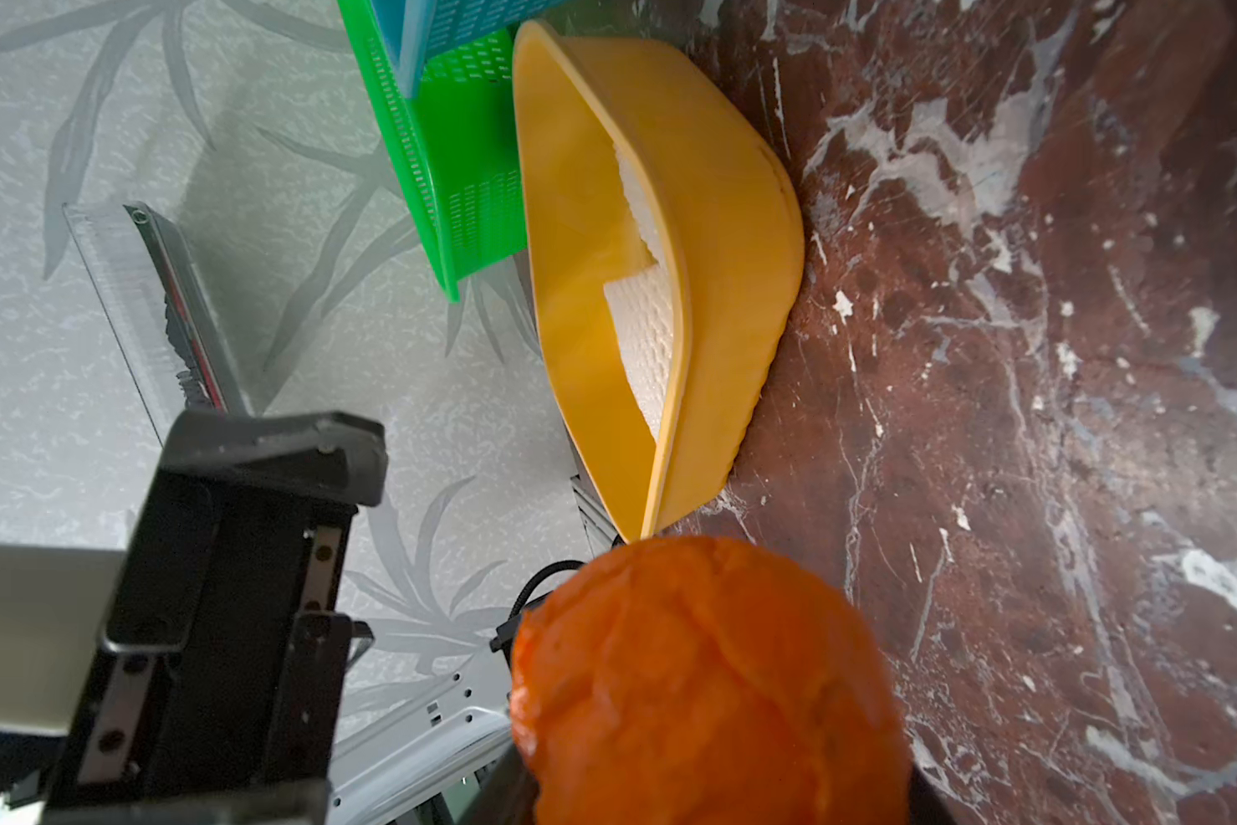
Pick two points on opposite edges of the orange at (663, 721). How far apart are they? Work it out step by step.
True span ≈ 5.0 cm
Opposite edges: (512, 721), (901, 721)
Span in the image = 901 - 512 = 389 px
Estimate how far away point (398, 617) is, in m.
0.762
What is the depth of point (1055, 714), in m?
0.184
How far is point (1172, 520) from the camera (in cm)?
13.5
